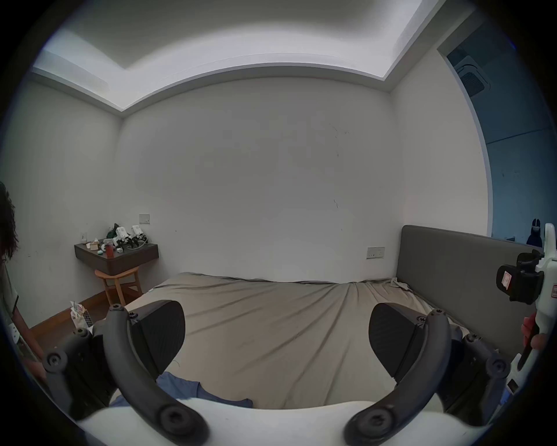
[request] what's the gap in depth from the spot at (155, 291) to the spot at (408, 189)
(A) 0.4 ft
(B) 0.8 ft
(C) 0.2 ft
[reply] B
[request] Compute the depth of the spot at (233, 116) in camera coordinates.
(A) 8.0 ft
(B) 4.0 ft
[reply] B
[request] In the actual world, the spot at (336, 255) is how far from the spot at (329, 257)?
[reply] 0.2 ft
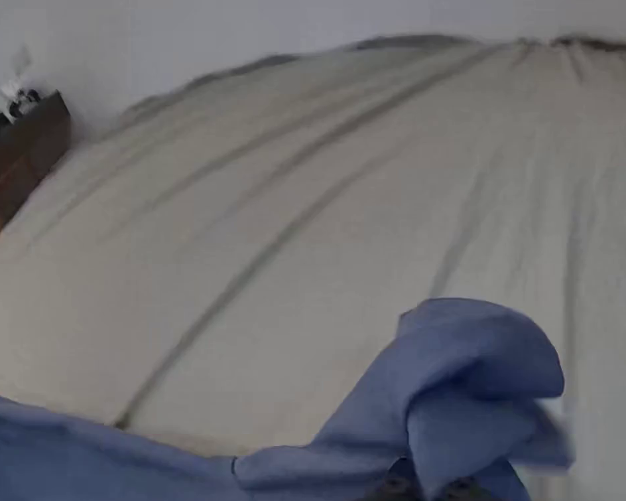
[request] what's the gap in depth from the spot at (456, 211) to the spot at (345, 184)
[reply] 0.3 ft
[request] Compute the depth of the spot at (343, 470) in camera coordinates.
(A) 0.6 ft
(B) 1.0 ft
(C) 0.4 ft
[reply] A
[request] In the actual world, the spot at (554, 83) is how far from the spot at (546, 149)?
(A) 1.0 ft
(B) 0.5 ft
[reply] A
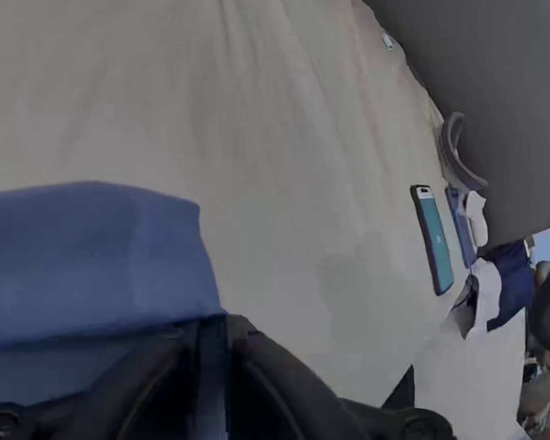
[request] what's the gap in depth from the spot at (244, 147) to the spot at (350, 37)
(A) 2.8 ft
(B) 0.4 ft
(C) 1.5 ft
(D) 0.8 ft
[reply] D
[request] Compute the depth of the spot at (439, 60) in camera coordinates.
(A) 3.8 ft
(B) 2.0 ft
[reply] B
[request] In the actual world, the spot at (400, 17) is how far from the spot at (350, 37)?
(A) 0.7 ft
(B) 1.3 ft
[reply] B
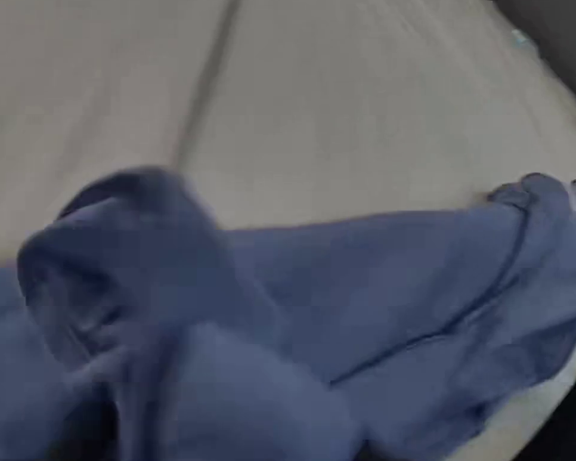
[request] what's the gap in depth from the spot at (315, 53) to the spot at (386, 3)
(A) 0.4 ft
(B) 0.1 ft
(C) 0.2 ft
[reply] A
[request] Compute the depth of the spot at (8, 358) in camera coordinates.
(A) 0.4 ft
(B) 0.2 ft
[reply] A
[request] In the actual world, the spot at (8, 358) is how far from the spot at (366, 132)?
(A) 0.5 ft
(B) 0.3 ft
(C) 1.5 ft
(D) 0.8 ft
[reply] D
